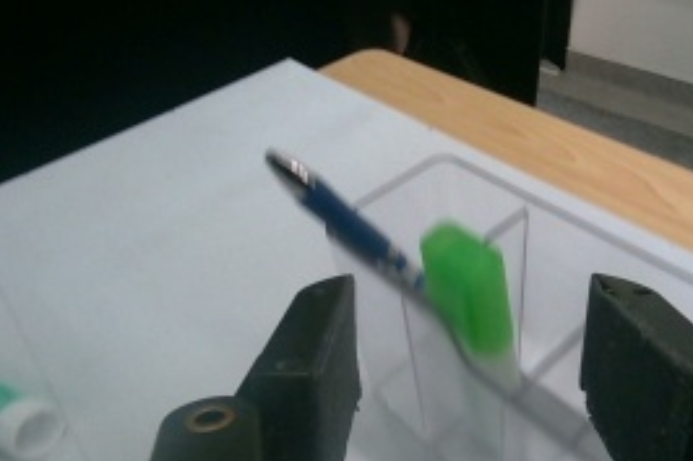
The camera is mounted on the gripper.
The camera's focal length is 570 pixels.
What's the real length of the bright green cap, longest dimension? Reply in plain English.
Looks like 1.5 in.
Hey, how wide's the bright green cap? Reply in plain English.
I'd say 0.9 in.
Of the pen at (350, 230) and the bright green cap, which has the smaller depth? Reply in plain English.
That would be the bright green cap.
